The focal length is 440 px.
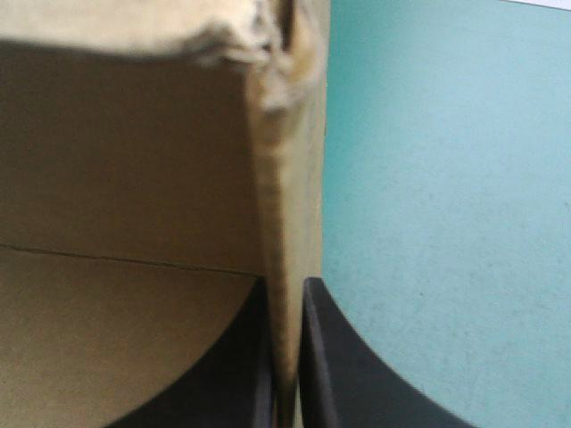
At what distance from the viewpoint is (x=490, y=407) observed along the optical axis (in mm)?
236

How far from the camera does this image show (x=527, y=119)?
337mm

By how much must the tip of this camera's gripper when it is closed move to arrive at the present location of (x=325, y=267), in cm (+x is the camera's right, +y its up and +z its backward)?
(2.5, -1.7, -16.6)

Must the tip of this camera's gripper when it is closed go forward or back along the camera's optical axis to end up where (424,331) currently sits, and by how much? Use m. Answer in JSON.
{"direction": "forward", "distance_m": 0.138}

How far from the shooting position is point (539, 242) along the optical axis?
282mm

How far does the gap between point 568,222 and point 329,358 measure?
10.73 inches

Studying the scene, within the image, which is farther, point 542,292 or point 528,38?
point 528,38

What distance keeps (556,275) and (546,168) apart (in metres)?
0.081

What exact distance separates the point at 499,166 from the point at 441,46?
13.4 cm

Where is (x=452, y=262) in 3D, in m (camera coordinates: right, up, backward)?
(0.107, -0.044, -0.281)

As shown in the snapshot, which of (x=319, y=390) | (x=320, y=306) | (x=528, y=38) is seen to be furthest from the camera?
(x=528, y=38)

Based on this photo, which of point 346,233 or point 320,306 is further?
point 346,233

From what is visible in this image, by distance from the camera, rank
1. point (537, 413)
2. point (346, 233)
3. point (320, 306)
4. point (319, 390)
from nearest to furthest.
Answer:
point (319, 390), point (320, 306), point (537, 413), point (346, 233)

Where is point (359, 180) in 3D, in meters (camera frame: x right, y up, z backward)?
(0.055, 0.009, -0.323)

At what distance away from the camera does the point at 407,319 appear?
26.5cm

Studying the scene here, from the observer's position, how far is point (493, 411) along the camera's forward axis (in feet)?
0.769

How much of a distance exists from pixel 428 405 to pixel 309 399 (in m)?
0.025

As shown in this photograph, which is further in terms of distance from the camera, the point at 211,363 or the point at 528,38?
the point at 528,38

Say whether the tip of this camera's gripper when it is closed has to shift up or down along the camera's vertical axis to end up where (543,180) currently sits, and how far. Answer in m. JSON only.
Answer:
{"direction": "up", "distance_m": 0.041}

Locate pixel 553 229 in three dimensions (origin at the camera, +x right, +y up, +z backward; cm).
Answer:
(17.3, -2.4, -28.6)

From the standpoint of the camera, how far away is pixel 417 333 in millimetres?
260

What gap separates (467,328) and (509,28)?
0.281m

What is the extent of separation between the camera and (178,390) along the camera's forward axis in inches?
2.71

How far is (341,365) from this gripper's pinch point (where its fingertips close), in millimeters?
46

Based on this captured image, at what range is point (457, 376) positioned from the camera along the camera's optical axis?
0.245 meters

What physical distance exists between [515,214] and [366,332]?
0.129 m

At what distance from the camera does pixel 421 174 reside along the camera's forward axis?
12.60 inches
